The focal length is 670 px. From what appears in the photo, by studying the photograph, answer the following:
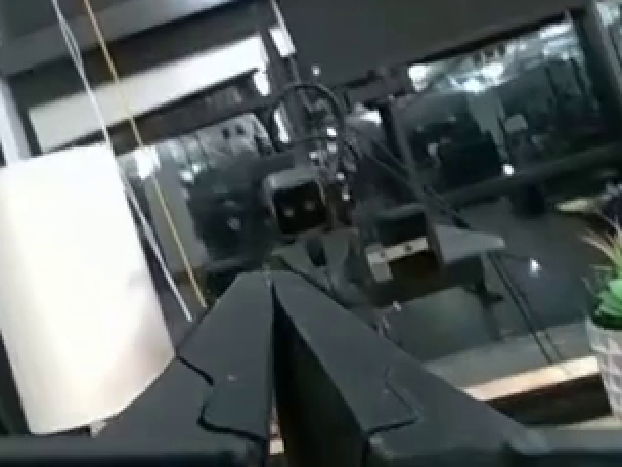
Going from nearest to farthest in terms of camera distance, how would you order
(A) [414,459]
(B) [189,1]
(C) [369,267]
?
(A) [414,459] < (C) [369,267] < (B) [189,1]

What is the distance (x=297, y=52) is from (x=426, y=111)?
0.780 metres

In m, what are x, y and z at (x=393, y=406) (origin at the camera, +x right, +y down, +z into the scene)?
(0.008, 0.016, 0.067)

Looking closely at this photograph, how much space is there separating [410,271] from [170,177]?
338.8 cm

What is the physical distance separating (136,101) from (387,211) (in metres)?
3.468

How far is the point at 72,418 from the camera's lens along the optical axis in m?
0.575

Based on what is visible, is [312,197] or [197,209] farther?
[197,209]

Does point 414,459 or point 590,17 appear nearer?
point 414,459

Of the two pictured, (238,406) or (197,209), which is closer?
(238,406)

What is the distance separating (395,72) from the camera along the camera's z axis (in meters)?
3.728

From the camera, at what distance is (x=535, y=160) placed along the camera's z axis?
3780 mm

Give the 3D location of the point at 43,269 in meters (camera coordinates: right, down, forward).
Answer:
(-0.237, 0.033, 0.570)

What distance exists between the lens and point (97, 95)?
373.7 centimetres

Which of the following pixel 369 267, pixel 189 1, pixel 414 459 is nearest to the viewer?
pixel 414 459

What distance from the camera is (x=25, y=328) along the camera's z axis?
1.889 ft

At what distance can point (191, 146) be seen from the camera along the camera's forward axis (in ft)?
12.319

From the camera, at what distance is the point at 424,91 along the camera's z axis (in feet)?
12.280

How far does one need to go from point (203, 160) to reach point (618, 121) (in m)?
2.223

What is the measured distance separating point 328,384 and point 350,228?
435 mm

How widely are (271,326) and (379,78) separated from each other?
12.364 ft

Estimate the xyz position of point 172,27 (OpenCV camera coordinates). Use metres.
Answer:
(-0.786, -1.177, 3.685)

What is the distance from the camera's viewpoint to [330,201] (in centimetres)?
52.8

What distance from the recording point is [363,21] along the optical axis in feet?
12.103
